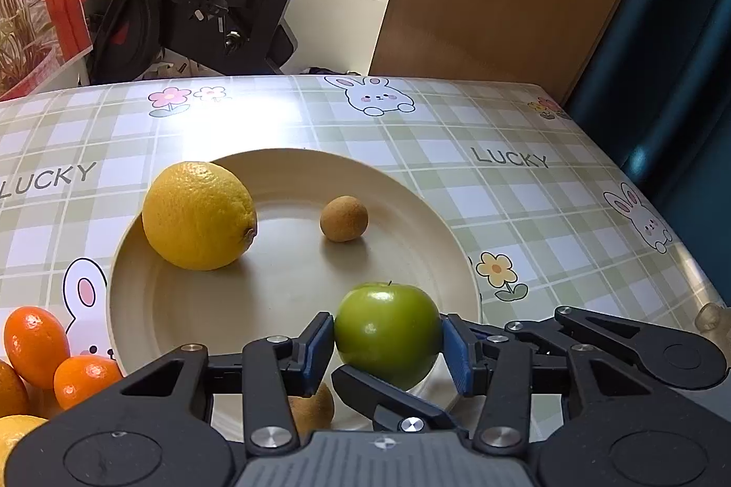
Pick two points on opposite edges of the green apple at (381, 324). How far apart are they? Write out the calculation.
Actual size ~ 4.1 cm
Opposite edges: (340, 306), (439, 351)
Size in pixels = sqrt((439 - 340)**2 + (351 - 306)**2) = 109 px
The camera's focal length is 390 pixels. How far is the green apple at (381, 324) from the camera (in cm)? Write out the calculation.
Distance from the camera = focal length * actual size / size in pixels = 390 * 4.1 / 109 = 14.7 cm
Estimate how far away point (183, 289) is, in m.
0.18
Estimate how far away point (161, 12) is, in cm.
80.6
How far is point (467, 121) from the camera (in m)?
0.38
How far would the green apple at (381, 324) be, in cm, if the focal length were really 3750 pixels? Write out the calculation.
Distance from the camera = focal length * actual size / size in pixels = 3750 * 4.1 / 109 = 141.1 cm
